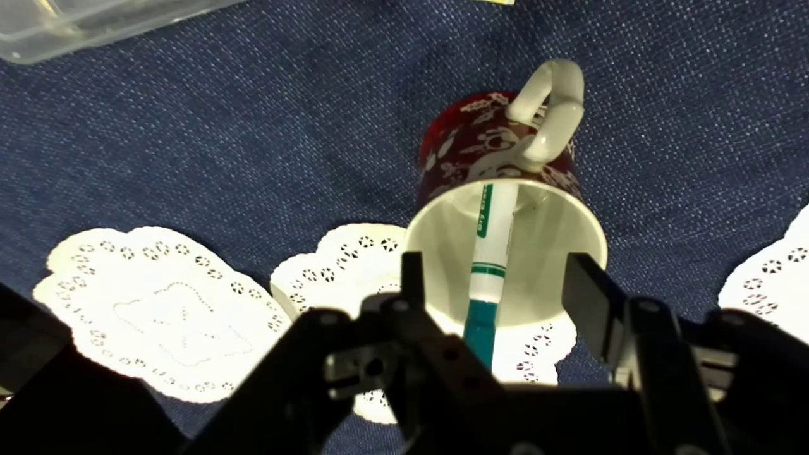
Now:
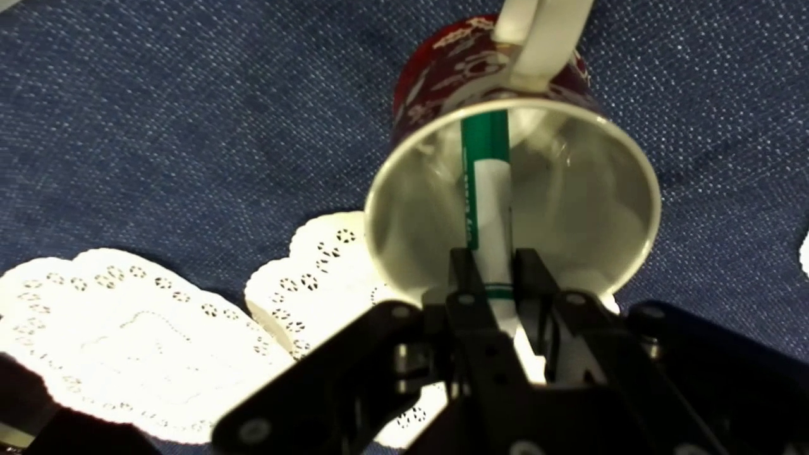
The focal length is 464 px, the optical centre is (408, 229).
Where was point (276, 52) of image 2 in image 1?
[337, 96]
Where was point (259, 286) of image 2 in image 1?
[283, 273]
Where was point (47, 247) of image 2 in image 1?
[107, 219]
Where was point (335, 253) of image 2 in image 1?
[354, 254]
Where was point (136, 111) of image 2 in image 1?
[214, 124]
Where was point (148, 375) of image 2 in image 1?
[168, 337]
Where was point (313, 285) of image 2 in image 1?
[330, 278]
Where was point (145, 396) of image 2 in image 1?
[160, 355]
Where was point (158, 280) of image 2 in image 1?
[198, 258]
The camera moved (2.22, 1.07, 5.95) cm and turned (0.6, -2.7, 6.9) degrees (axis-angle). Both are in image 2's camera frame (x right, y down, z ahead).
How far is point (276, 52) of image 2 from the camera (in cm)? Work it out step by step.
Same point in image 1: (337, 96)
Lens distortion: small
Corrected for the turn = (337, 96) rotated by (-0.6, 2.7, -6.9) degrees = (344, 110)
Disparity in x = 344 - 276 = 68 px
Pixels from centre = 344 - 408 = -64 px
Depth = (focal length · move right - pixels from centre · move ahead) / disparity = (464 · 2.22 - (-64) · 5.95) / 68 = (1030.08 - (-380.8)) / 68 = 1410.88 / 68 = 20.7 cm
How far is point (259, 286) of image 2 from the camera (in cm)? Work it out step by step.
Same point in image 1: (283, 273)
Lens distortion: small
Corrected for the turn = (283, 273) rotated by (-0.6, 2.7, -6.9) degrees = (312, 291)
Disparity in x = 312 - 259 = 53 px
Pixels from centre = 312 - 408 = -96 px
Depth = (focal length · move right - pixels from centre · move ahead) / disparity = (464 · 2.22 - (-96) · 5.95) / 53 = (1030.08 - (-571.2)) / 53 = 1601.28 / 53 = 30.2 cm
